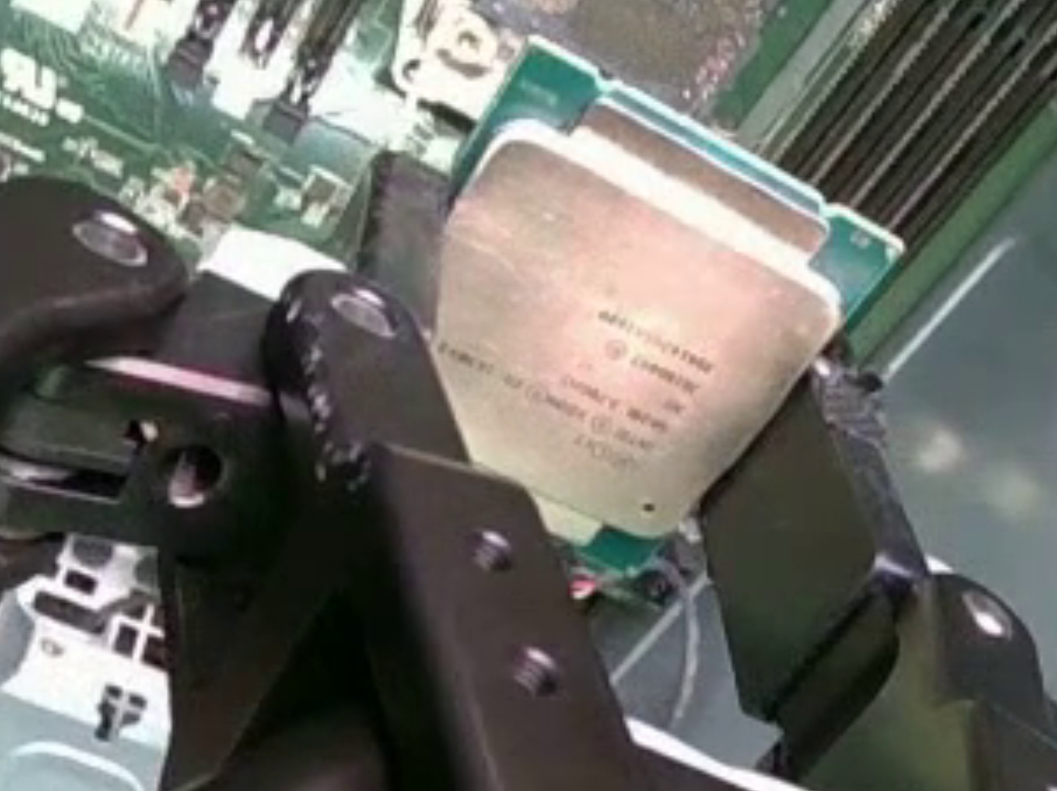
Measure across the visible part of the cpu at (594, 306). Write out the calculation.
Real span ~ 4.2 cm
Edges: (446, 220), (775, 412)
Span in the image = sqrt((775 - 446)**2 + (412 - 220)**2) = 381 px
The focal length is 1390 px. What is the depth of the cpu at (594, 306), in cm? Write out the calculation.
Depth = focal length * real span / span in the image = 1390 * 4.2 / 381 = 15.3 cm
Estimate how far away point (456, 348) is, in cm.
14.8
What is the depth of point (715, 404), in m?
0.152
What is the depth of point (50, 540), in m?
0.103
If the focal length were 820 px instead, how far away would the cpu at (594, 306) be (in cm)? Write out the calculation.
Depth = focal length * real span / span in the image = 820 * 4.2 / 381 = 9.0 cm
